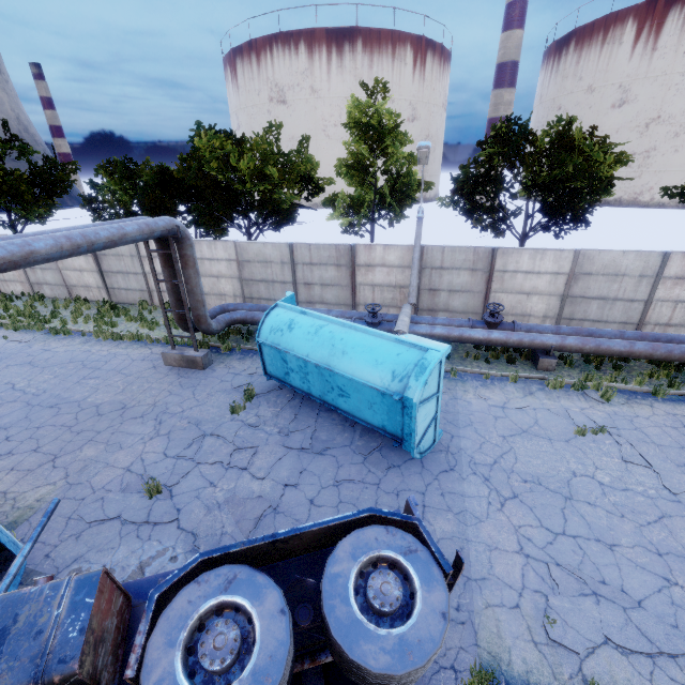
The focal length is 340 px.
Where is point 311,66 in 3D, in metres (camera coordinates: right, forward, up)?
(-5.79, 65.00, 52.30)

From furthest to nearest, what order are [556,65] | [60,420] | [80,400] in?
[556,65] → [80,400] → [60,420]

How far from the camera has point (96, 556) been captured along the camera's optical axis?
6.54m

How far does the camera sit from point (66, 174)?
2297 centimetres

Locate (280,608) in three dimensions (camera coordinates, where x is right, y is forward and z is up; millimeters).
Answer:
(-584, 3248, -2522)

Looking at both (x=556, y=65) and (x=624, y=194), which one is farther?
(x=556, y=65)

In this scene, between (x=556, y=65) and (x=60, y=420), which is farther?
(x=556, y=65)

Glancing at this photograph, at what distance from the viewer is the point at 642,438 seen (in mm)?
9109

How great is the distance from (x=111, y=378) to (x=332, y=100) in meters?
73.5

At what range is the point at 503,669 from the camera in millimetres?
4930

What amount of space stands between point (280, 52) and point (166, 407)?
260 feet

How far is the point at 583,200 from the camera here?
1588 centimetres

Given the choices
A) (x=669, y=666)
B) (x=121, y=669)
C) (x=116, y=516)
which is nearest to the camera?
(x=121, y=669)

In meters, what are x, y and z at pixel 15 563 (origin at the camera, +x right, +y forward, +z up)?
(-4.41, 4.62, -2.98)

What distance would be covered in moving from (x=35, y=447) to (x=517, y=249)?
1704 cm

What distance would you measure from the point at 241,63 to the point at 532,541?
92.6 metres

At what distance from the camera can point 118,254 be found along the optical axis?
60.4 feet

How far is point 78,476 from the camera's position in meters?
8.30

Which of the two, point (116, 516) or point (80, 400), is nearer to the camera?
point (116, 516)

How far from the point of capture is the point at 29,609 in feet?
9.84

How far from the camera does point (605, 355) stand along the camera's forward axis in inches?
500

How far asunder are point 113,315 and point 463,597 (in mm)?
19335

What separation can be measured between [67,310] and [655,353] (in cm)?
2663
